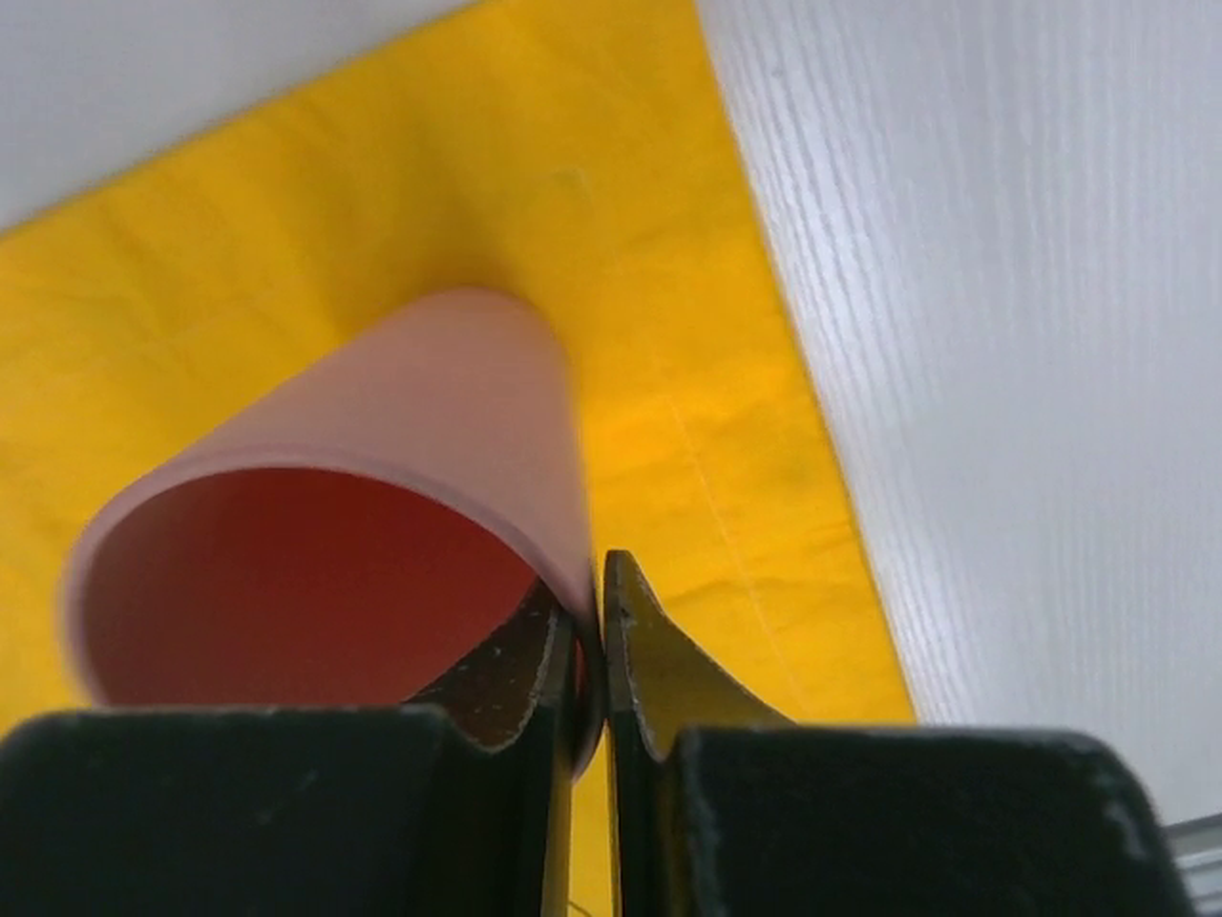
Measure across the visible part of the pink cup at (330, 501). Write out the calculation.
Real span ≈ 6.7 cm
Endpoints: (144, 477), (589, 535)
Span in pixels = √((589 - 144)² + (535 - 477)²) = 449 px
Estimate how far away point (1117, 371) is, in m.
0.233
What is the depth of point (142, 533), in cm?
11.9
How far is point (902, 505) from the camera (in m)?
0.255
